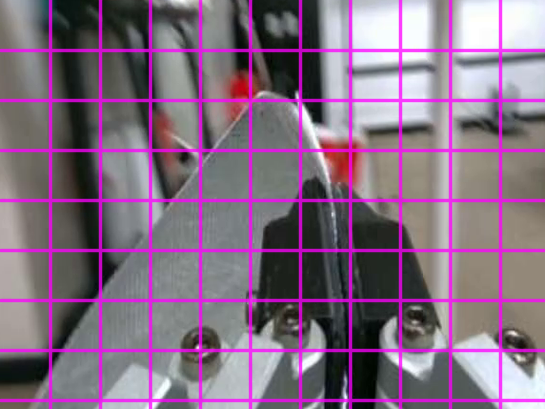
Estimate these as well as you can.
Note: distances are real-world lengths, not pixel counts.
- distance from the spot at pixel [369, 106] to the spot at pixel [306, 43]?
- about 0.51 meters
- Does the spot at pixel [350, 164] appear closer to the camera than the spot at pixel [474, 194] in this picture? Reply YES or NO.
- YES
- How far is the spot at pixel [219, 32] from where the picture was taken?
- about 2.67 meters
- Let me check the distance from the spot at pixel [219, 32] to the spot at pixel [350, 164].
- about 1.61 meters
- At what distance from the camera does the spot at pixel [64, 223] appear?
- about 1.14 meters
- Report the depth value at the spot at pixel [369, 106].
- about 2.98 meters
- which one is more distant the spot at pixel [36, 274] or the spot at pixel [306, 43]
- the spot at pixel [306, 43]
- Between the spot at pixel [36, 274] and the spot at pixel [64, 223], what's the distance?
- about 0.14 meters
